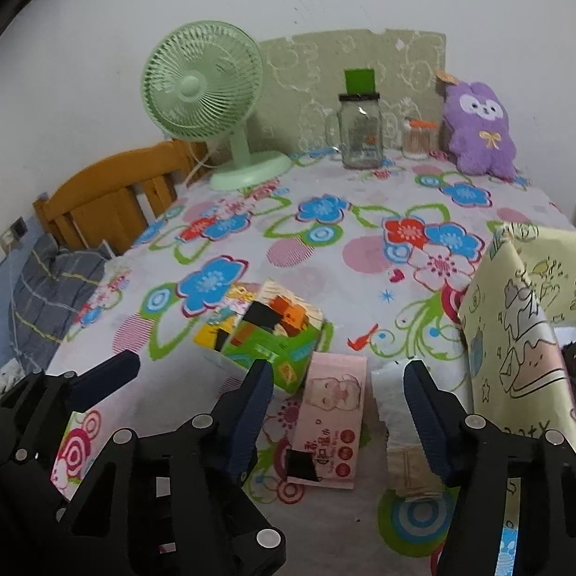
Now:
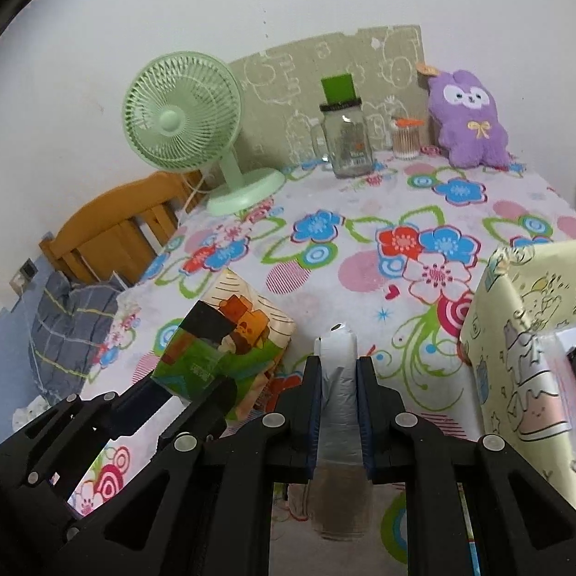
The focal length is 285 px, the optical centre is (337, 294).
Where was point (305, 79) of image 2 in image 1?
[325, 69]
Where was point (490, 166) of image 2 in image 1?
[496, 177]
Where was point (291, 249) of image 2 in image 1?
[295, 227]
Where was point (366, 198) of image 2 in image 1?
[373, 189]
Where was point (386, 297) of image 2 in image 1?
[391, 280]
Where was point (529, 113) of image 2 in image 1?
[538, 133]
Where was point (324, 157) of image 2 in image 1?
[335, 147]
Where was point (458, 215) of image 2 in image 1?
[463, 215]
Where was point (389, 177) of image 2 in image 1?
[397, 174]
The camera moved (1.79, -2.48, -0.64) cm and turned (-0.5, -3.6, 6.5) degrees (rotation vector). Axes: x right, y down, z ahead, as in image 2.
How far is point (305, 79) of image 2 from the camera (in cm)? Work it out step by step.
Same point in image 1: (325, 69)
Lens distortion: too large to triangulate
Estimated depth ~ 45.2 cm
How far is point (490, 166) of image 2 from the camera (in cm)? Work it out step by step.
Same point in image 1: (496, 177)
Lens distortion: too large to triangulate
Estimated depth ~ 42.1 cm
